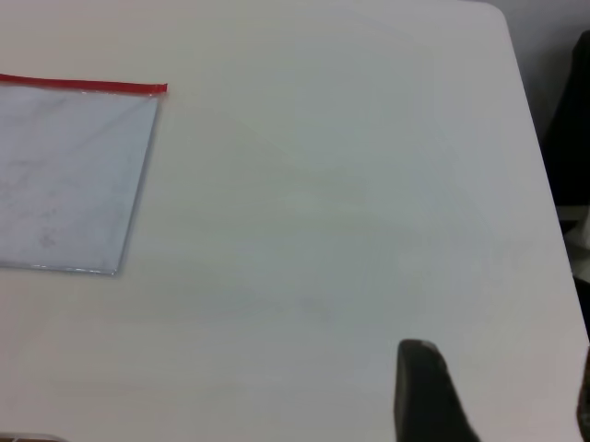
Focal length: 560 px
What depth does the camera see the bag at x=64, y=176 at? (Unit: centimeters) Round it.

I'd estimate 57 cm.

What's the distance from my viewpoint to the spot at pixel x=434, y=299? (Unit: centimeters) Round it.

It's 51 cm away.

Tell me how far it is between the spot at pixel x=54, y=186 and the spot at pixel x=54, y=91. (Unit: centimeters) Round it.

Somewhere around 13 cm.

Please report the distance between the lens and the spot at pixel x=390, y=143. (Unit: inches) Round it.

24 in or so.

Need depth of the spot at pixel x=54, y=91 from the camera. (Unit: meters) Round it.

Somewhere near 0.63 m.

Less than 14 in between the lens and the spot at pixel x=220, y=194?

no

